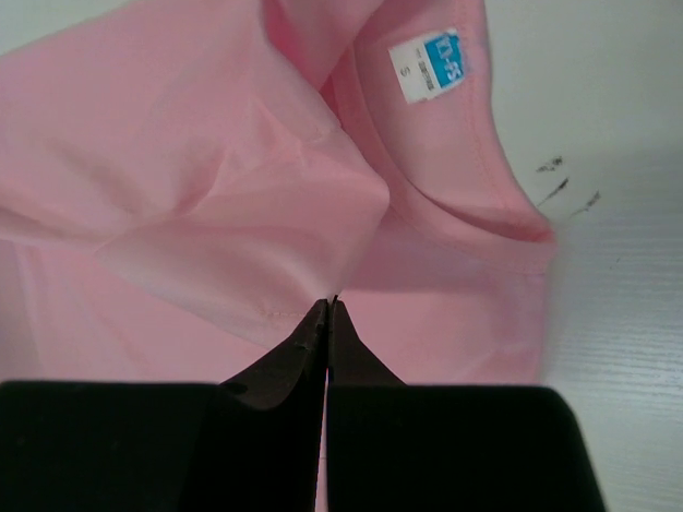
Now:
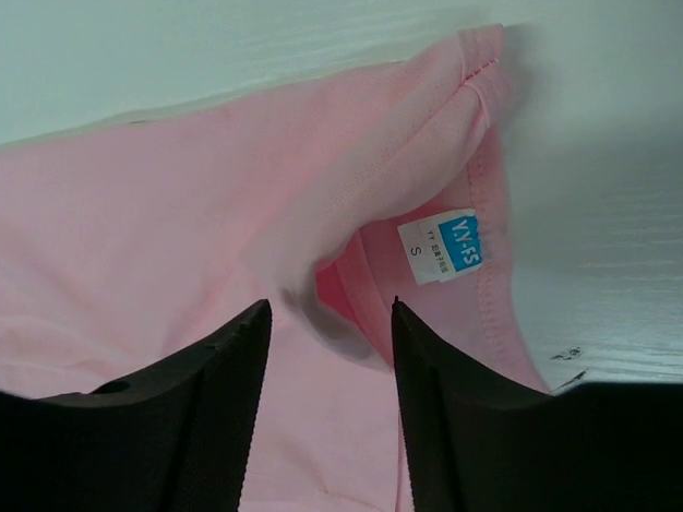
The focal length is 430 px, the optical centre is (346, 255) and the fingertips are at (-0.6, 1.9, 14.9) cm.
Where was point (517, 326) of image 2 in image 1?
[497, 138]
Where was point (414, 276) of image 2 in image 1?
[404, 96]
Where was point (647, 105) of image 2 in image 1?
out of view
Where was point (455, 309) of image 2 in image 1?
[441, 124]
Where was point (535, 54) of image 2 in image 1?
out of view
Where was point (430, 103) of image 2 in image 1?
out of view
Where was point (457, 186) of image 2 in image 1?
[440, 3]
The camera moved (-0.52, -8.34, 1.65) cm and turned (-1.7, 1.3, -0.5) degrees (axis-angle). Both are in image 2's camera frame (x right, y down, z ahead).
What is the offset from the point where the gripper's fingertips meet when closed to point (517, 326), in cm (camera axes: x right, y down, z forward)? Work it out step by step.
In image 1: (497, 138)
Lens distortion: small
Without the rotation = (497, 138) rotated by (1.7, -1.3, 0.5) degrees = (488, 126)
Shift in y = 126 - 326 = -200 px
Pixels from centre = 126 - 255 = -129 px
Depth = (focal length * move down - pixels from centre * move ahead) / shift = (430 * (-8.34) - (-129) * 1.65) / (-200) = (-3586.2 - (-212.85)) / (-200) = -3373.35 / (-200) = 16.9 cm
Right of the camera = (x - centre x) * depth / focal length = (517 - 346) * 16.9 / 430 = 6.7 cm
Down from the camera = (y - centre y) * depth / focal length = (326 - 255) * 16.9 / 430 = 2.8 cm
From the fingertips = (right, down, depth) - fingertips = (6.7, 2.8, 16.9) - (-0.6, 1.9, 14.9) = (7.3, 0.9, 2.0) cm
Is that point where the fingertips would close? no
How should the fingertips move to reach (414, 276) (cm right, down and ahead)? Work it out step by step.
In image 1: (404, 96)
Lens distortion: small
Without the rotation = (404, 96) rotated by (1.7, -1.3, 0.5) degrees = (396, 82)
Shift in y = 82 - 276 = -194 px
Pixels from centre = 82 - 255 = -173 px
Depth = (focal length * move down - pixels from centre * move ahead) / shift = (430 * (-8.34) - (-173) * 1.65) / (-194) = (-3586.2 - (-285.45)) / (-194) = -3300.75 / (-194) = 17.0 cm
Right of the camera = (x - centre x) * depth / focal length = (414 - 346) * 17.0 / 430 = 2.7 cm
Down from the camera = (y - centre y) * depth / focal length = (276 - 255) * 17.0 / 430 = 0.8 cm
From the fingertips = (right, down, depth) - fingertips = (2.7, 0.8, 17.0) - (-0.6, 1.9, 14.9) = (3.3, -1.1, 2.1) cm
Is that point where the fingertips would close? no
